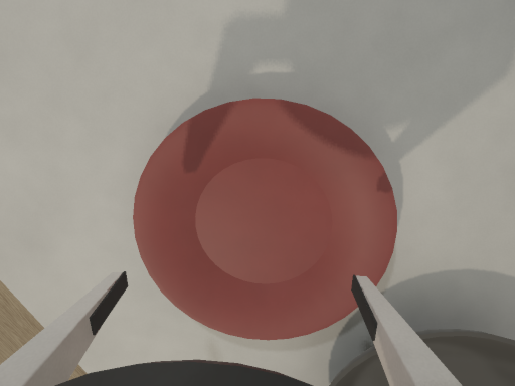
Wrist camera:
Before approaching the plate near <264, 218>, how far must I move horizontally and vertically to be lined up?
right 0.4 inches and up 0.1 inches
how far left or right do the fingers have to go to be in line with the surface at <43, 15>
left 4.0 inches
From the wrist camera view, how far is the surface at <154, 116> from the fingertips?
3.9 inches
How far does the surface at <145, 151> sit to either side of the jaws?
left 2.2 inches
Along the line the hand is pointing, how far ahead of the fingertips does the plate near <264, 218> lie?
2.2 inches
